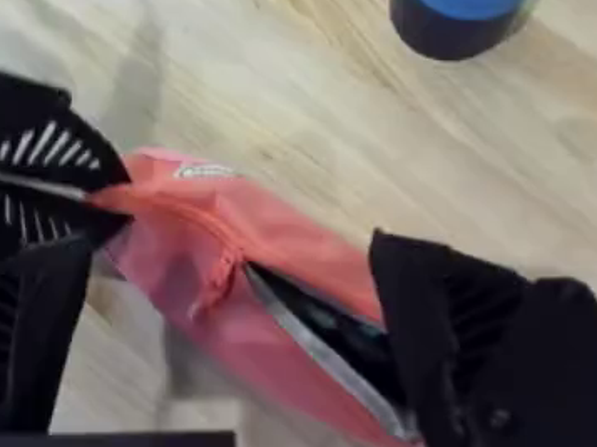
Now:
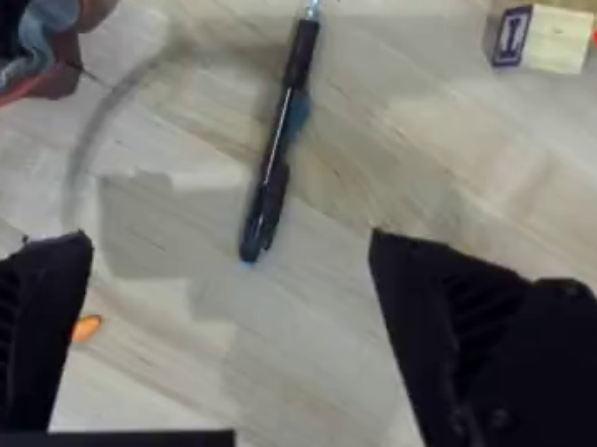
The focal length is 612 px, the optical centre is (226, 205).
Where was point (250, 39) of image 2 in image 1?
hidden
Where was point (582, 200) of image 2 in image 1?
out of view
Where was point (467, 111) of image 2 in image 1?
out of view
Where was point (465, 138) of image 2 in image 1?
out of view
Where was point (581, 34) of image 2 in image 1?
out of view
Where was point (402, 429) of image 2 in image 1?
out of view
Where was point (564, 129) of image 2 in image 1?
out of view
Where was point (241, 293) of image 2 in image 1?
out of view
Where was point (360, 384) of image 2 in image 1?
out of view
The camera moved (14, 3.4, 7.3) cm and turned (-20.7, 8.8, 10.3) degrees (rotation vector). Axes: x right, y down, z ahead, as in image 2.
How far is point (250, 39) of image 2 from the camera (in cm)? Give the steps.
Same point in image 1: hidden, so can't triangulate
Depth ≈ 31.0 cm
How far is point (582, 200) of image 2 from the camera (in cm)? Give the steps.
Same point in image 1: out of view, so can't triangulate
Depth ≈ 33.2 cm
